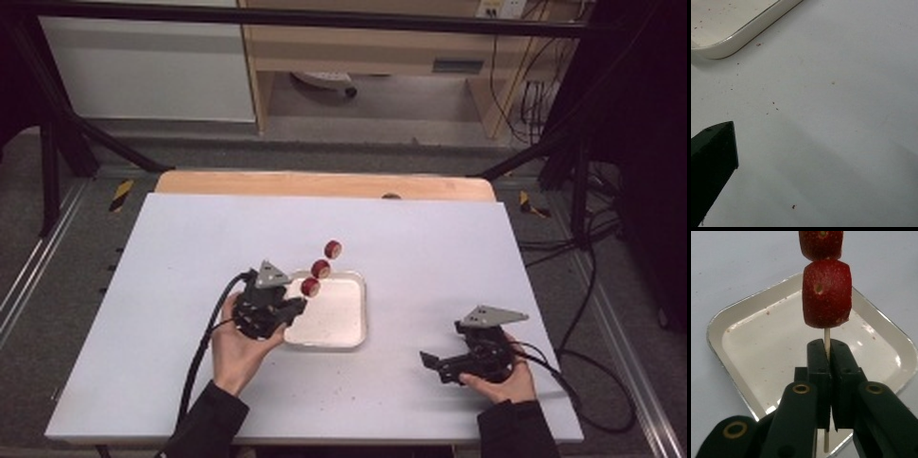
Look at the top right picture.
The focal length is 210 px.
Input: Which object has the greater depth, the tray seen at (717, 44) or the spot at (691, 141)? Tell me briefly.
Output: Farther: the tray seen at (717, 44)
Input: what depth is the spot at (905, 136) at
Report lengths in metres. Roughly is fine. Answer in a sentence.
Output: I'd say 0.12 m.
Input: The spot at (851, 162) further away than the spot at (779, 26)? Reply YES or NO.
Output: NO
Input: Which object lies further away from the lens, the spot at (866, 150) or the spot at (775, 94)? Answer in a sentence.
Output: The spot at (775, 94) is the farther one.
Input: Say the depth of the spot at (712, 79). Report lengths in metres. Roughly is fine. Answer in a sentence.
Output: I'd estimate 0.17 m.
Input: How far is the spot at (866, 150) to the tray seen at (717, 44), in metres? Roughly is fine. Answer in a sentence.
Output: It comes to 0.13 m.
